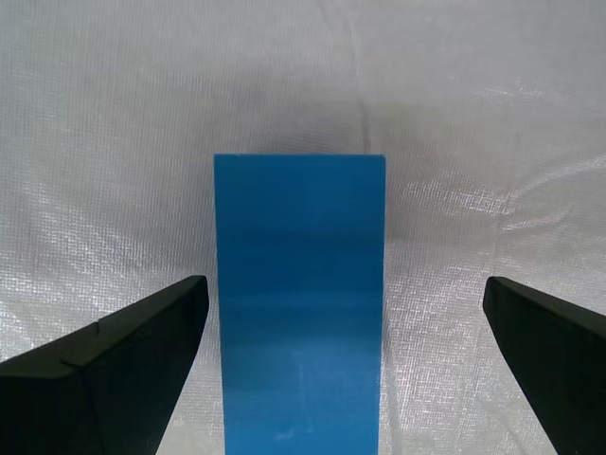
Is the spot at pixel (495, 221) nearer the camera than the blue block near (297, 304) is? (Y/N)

N.

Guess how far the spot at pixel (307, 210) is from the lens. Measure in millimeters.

87 millimeters.

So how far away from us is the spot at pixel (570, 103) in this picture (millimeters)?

133 millimeters.

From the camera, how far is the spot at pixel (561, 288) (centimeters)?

13.9 centimeters.

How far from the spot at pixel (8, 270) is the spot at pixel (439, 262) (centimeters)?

14.3 centimeters.

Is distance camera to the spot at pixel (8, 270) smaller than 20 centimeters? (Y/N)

Y.

